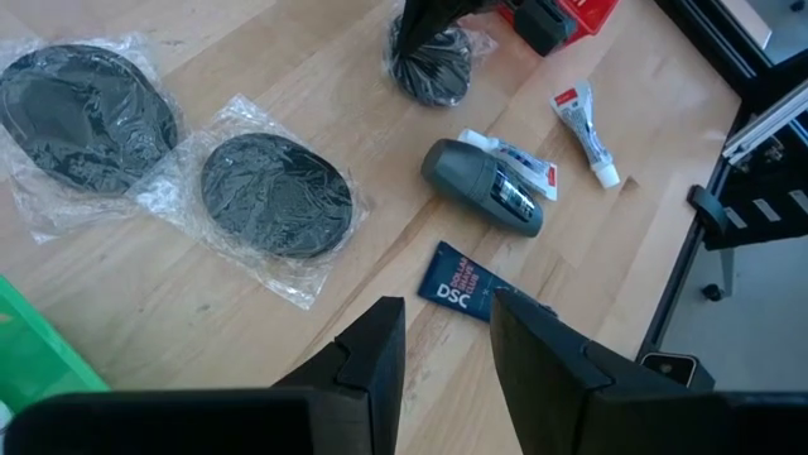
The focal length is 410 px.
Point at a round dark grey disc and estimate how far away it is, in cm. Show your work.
Pixel: (275, 195)
Endpoints: (207, 161), (347, 231)
Apparent size = √((347 - 207)² + (231 - 161)²) = 157 px
Physical size ≈ 9.9 cm
Depth = focal length · physical size / apparent size = 410 · 9.9 / 157 = 25.9 cm
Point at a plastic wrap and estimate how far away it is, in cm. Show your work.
Pixel: (243, 188)
Endpoints: (181, 144), (341, 248)
Apparent size = √((341 - 181)² + (248 - 144)²) = 191 px
Physical size ≈ 12.2 cm
Depth = focal length · physical size / apparent size = 410 · 12.2 / 191 = 26.2 cm
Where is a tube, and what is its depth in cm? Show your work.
Pixel: (573, 103)
Endpoints: (567, 89), (614, 165)
Apparent size = √((614 - 567)² + (165 - 89)²) = 89 px
Physical size ≈ 8.4 cm
Depth = focal length · physical size / apparent size = 410 · 8.4 / 89 = 38.7 cm
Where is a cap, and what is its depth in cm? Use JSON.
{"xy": [607, 172], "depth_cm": 37.9}
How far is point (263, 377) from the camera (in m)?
0.249
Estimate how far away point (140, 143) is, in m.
0.245
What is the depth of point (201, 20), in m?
0.286
